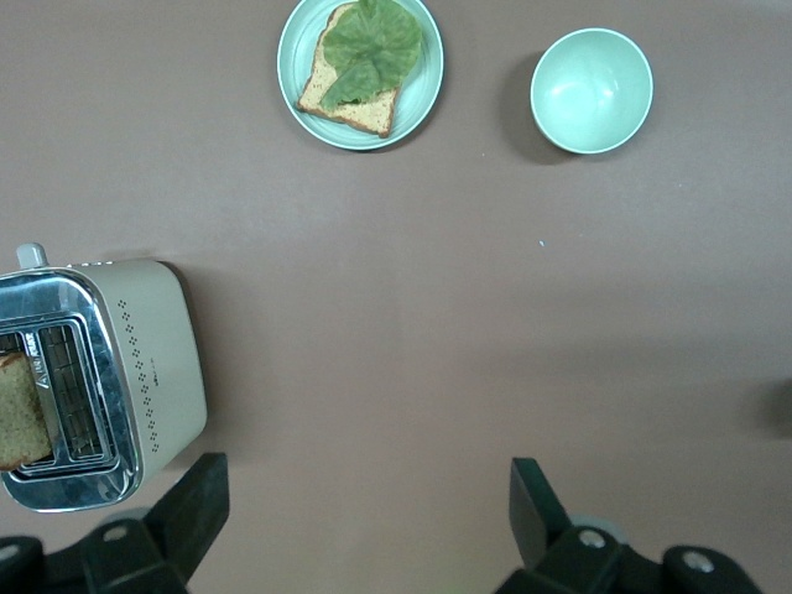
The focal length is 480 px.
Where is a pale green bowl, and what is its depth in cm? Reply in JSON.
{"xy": [592, 87], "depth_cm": 57.2}
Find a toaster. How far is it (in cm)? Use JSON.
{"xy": [103, 328], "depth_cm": 46.8}
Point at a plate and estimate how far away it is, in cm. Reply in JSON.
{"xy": [306, 24], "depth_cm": 57.7}
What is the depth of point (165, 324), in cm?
56.9
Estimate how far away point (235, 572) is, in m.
0.693
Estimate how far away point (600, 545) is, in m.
0.102
